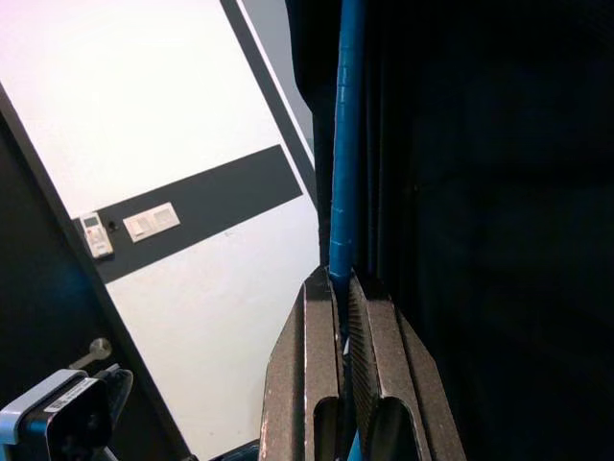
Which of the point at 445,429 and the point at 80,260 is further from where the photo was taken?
the point at 80,260

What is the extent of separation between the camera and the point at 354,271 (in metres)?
0.095

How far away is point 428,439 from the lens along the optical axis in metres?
0.062

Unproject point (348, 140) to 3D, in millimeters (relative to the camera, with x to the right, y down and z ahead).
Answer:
(10, -20, 93)

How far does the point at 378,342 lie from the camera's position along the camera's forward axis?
0.246 feet

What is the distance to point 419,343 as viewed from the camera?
2.95 inches

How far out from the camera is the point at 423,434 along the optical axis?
63 mm

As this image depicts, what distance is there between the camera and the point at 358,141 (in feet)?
0.307

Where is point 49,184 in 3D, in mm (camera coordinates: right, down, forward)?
(-692, -104, 1030)

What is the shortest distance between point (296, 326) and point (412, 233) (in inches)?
2.23

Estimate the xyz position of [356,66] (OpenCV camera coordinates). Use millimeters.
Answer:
(12, -38, 94)

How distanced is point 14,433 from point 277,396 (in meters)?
0.177

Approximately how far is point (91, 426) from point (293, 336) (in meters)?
0.191

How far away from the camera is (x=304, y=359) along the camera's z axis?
0.244 ft

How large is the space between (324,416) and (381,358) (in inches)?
0.59

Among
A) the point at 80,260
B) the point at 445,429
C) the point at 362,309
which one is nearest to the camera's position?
the point at 445,429

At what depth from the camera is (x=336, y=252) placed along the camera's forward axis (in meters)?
0.092

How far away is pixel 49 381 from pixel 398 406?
0.215 metres

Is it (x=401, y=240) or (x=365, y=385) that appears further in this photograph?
(x=401, y=240)

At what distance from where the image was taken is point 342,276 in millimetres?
96

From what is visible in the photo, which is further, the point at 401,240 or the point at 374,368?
the point at 401,240

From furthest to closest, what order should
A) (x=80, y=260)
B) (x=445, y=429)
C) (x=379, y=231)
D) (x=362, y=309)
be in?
(x=80, y=260)
(x=379, y=231)
(x=362, y=309)
(x=445, y=429)
